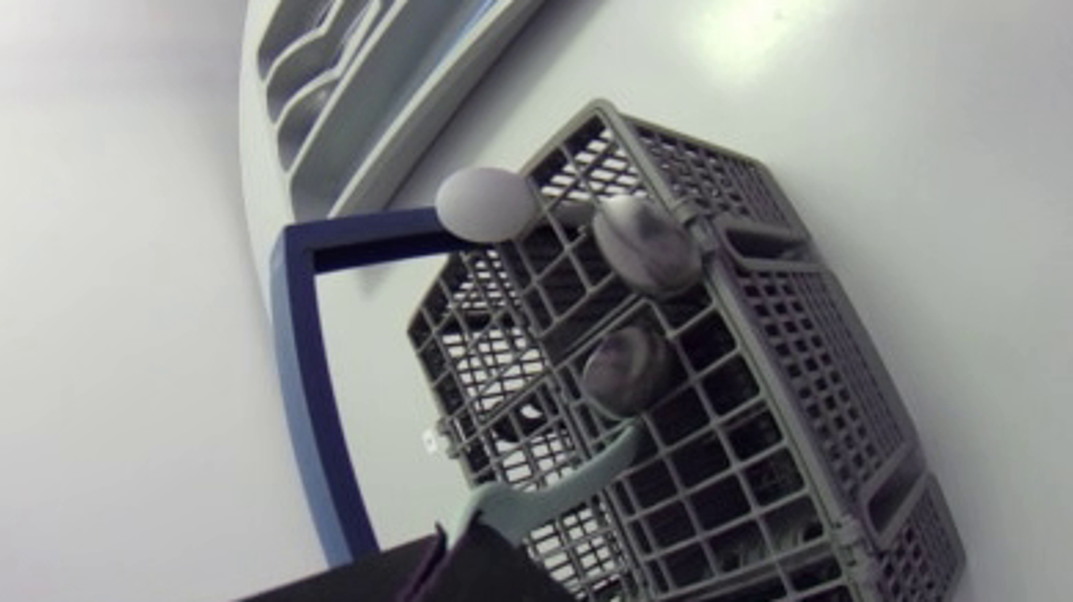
How wide is the white spoon, for grasping purposes, in meters? No need to be exact.
0.03 m
distance camera the white spoon
(A) 0.04 m
(B) 0.12 m
(C) 0.07 m
(D) 0.21 m
D
How far does the white spoon extend at its longest?
(A) 0.02 m
(B) 0.04 m
B
Tell me the distance from the viewpoint to the basket.
(A) 0.60 m
(B) 0.08 m
(C) 0.31 m
(D) 0.16 m
D
